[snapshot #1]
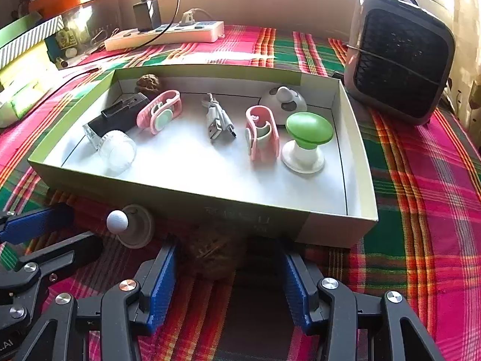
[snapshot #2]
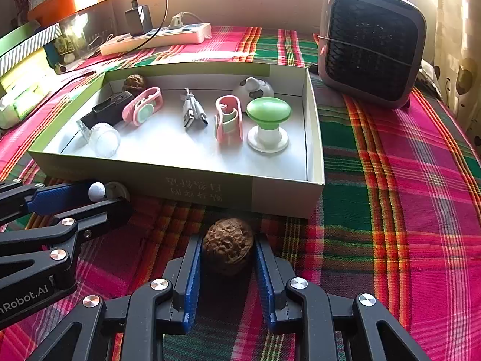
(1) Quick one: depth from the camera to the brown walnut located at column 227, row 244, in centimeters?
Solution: Approximately 10 cm.
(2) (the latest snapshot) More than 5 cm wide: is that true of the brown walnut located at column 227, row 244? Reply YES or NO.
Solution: NO.
